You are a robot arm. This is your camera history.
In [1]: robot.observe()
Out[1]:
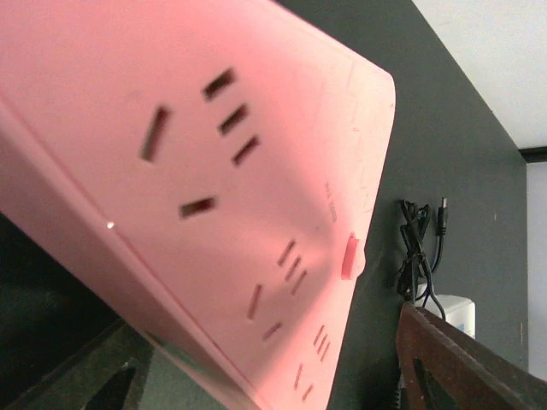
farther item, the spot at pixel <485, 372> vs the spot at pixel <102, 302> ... The spot at pixel <102, 302>.
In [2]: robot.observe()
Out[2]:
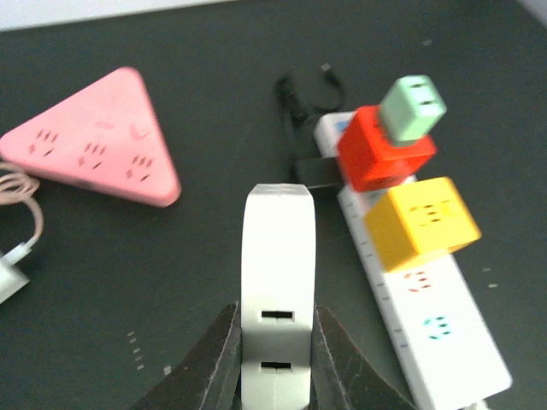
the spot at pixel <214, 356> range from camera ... 67 millimetres.
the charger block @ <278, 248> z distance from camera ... 74 millimetres.
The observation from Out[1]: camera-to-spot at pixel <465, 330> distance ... 252 millimetres.
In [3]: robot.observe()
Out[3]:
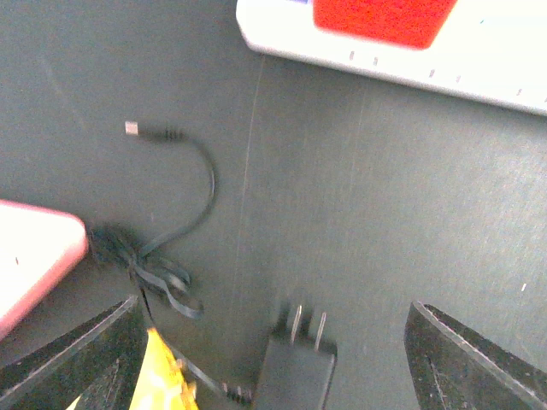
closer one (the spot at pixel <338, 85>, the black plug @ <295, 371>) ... The black plug @ <295, 371>.
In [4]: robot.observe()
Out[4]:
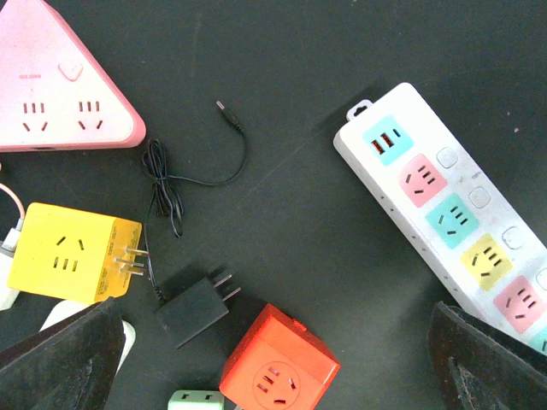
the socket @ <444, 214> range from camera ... 269 millimetres.
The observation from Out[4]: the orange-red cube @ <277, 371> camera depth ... 219 millimetres.
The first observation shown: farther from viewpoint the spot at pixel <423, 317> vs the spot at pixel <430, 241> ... The spot at pixel <430, 241>.
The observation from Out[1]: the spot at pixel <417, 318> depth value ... 92 millimetres.
